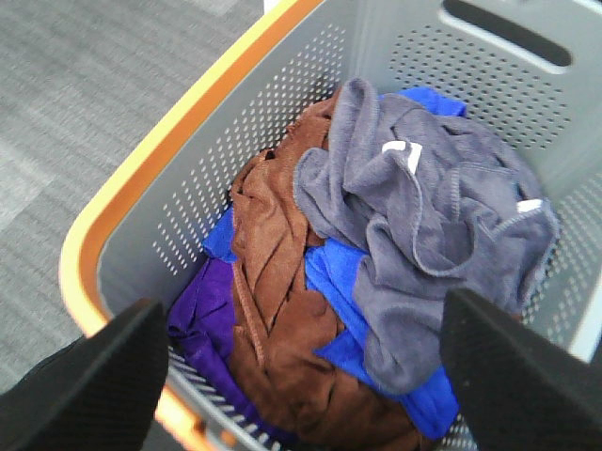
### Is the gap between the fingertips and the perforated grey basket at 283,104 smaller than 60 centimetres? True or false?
True

